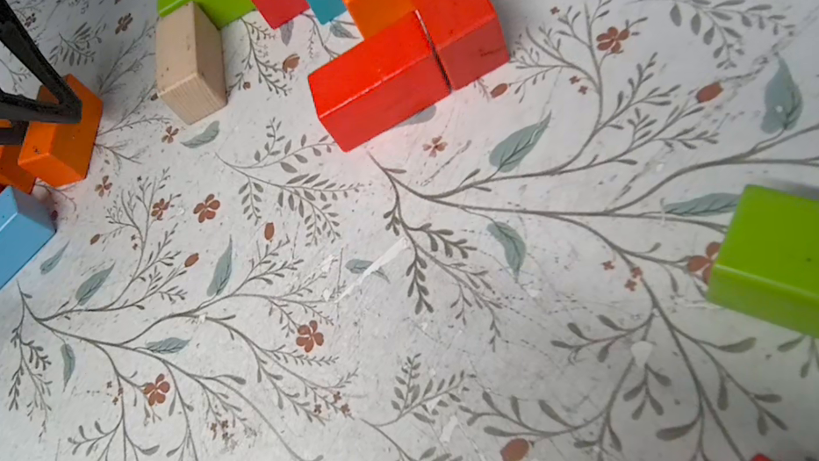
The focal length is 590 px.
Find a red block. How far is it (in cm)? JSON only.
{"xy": [381, 82], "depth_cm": 26.9}
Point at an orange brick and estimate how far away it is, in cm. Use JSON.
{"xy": [60, 144], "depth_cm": 37.6}
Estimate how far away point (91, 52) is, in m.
0.443
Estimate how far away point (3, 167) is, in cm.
38.8
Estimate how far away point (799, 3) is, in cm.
23.1
